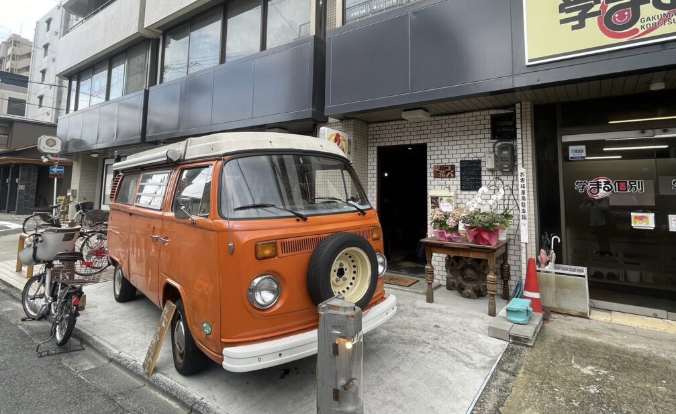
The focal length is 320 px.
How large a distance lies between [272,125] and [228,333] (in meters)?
6.06

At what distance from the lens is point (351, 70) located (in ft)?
20.3

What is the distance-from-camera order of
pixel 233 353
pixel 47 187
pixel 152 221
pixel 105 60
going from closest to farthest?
pixel 233 353, pixel 152 221, pixel 105 60, pixel 47 187

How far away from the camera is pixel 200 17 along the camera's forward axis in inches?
399

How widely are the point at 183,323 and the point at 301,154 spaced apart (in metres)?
2.05

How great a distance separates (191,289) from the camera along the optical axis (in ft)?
9.50

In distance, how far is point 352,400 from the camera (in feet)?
5.96

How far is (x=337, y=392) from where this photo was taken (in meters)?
1.85

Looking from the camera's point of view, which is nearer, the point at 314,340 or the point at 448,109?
the point at 314,340

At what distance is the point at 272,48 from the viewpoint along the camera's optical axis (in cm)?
766

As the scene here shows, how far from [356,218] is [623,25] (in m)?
4.11

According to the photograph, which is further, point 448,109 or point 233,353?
point 448,109

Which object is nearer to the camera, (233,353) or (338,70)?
(233,353)

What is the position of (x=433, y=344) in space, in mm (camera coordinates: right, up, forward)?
(1139, -1643, 3832)

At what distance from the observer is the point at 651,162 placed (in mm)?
4715

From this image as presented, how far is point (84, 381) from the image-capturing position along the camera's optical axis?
126 inches

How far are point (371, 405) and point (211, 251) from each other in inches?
73.9

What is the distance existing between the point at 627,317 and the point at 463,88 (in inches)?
161

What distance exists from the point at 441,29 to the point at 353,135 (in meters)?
2.49

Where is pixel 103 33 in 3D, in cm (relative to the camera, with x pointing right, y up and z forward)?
(-945, 699, 1295)

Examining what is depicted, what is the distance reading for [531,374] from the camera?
10.5 feet

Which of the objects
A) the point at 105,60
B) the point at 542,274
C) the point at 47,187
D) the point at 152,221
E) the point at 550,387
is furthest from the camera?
the point at 47,187

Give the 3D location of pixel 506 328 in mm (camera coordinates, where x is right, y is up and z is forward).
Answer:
(2084, -1501, 3966)
